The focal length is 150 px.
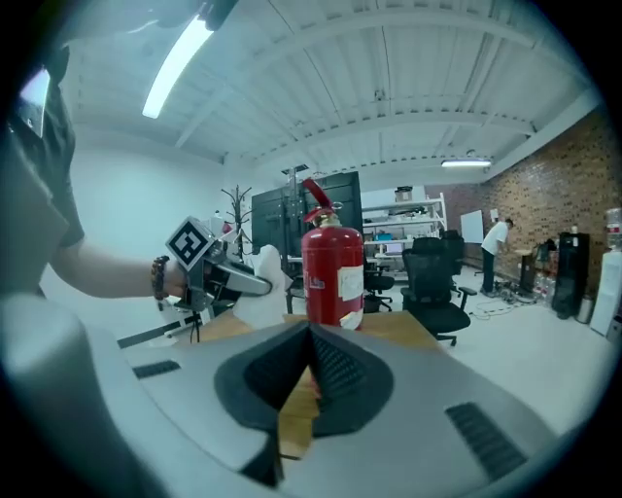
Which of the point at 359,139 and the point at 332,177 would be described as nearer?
the point at 332,177

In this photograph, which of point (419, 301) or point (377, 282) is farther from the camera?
point (377, 282)

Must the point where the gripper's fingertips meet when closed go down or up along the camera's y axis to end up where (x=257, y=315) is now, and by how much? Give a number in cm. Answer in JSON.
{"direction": "down", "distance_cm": 6.5}

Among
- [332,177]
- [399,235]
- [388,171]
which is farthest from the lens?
[399,235]

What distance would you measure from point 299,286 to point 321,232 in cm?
346.7

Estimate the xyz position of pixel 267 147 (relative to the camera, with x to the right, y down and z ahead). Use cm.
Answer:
(-78.4, -186.7, 237.8)

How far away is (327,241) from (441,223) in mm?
3744

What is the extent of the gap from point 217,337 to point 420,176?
4.57 m

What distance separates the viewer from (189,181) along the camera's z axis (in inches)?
70.90

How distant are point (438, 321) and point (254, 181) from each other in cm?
359.3

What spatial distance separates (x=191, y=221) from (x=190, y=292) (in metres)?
0.12

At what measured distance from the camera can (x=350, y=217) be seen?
1.14 m

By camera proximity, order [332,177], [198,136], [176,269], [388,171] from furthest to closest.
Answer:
[388,171], [198,136], [332,177], [176,269]

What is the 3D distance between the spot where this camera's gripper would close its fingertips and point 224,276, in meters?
0.17

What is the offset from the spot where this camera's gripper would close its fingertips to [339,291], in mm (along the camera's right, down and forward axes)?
(59, 24, 139)

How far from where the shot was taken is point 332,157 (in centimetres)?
287.1

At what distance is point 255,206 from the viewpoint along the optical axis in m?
1.57

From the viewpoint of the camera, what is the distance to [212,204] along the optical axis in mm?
2199

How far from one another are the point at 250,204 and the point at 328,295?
9.612 ft

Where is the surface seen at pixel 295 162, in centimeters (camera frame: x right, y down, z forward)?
(-30.3, -186.2, 297.3)

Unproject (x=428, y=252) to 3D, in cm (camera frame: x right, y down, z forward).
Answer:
(121.2, 5.6, 125.7)

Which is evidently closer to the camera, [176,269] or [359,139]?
[176,269]

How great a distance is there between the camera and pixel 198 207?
6.474 ft

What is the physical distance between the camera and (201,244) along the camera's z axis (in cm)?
19.6

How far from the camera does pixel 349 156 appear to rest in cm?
282.6

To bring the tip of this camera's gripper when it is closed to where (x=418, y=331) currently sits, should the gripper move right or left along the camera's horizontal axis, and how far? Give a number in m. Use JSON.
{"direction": "right", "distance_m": 0.431}

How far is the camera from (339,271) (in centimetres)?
24.5
